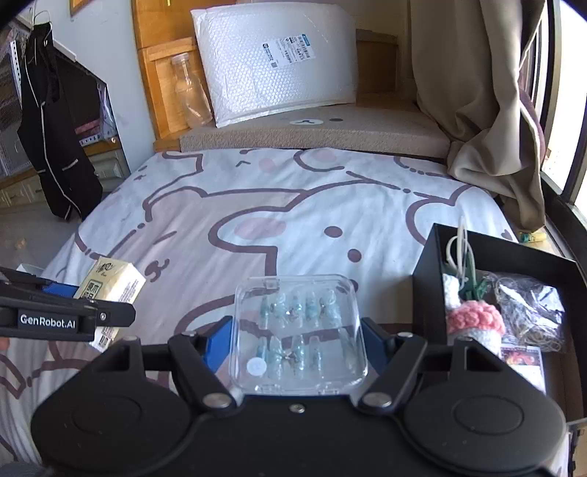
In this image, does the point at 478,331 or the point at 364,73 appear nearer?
the point at 478,331

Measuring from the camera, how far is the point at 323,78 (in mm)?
584

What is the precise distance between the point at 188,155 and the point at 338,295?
0.496 meters

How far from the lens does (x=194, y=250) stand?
305 millimetres

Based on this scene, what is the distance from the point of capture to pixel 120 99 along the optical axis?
0.480 metres

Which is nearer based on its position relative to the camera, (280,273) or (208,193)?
(280,273)

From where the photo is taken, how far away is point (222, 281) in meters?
0.269

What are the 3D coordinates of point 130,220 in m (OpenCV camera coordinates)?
(-0.262, -0.052, 0.363)

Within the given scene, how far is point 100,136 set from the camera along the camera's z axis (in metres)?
0.582

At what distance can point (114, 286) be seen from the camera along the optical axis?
16.7 centimetres

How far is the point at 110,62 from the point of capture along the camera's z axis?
0.410 m

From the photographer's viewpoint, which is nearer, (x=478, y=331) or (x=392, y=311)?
(x=478, y=331)

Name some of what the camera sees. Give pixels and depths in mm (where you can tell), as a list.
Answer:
- black box [427, 264]: 214 mm
- clear case [299, 330]

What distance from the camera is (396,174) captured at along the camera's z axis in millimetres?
417

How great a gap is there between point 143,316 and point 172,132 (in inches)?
19.93

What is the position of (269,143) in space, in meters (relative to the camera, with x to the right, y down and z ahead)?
(-0.059, -0.213, 0.495)

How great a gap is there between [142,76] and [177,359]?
643mm

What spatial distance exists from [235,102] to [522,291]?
606mm
